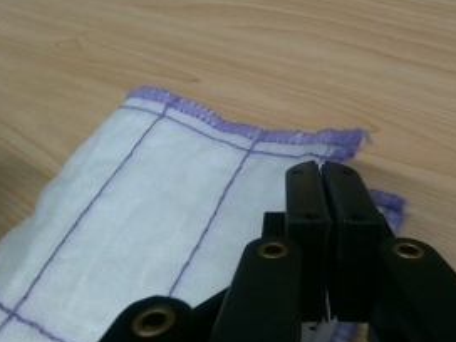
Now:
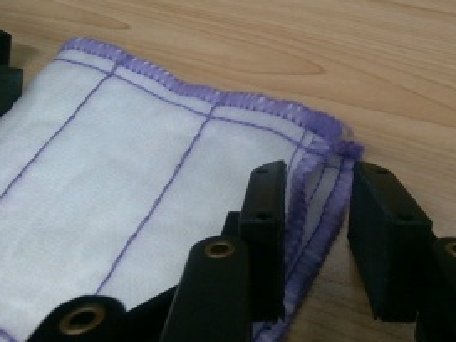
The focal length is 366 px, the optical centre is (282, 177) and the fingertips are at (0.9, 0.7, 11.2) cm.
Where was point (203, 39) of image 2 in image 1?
[266, 94]
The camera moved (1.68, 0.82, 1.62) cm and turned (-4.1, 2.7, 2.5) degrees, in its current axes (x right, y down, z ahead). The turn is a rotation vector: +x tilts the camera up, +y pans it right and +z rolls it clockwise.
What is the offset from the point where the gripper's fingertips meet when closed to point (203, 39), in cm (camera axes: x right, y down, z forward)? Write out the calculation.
In image 1: (266, 94)
Lens distortion: small
Corrected for the turn = (266, 94) rotated by (4.1, -2.7, -2.5) degrees = (244, 67)
Disparity in x = 244 - 203 = 41 px
Pixels from centre = 244 - 282 = -38 px
Depth = (focal length × move right - pixels from centre × move ahead) / disparity = (366 × 1.68 - (-38) × 1.62) / 41 = (614.88 - (-61.56)) / 41 = 676.44 / 41 = 16.5 cm
Right of the camera = (x - centre x) × depth / focal length = (203 - 282) × 16.5 / 366 = -3.6 cm
Down from the camera = (y - centre y) × depth / focal length = (39 - 177) × 16.5 / 366 = -6.2 cm
From the fingertips = (right, down, depth) - fingertips = (-3.6, -6.2, 16.5) - (0.9, 0.7, 11.2) = (-4.5, -6.9, 5.3) cm
Between the fingers? no
